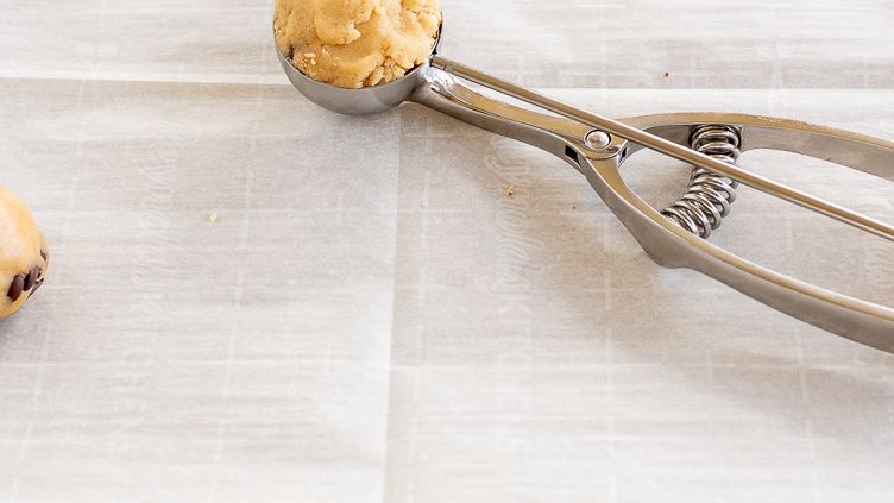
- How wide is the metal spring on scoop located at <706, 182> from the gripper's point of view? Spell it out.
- One centimetre
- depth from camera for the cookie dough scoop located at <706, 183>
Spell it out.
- Fifty-three centimetres
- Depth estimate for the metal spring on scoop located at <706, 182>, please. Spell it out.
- Fifty-three centimetres
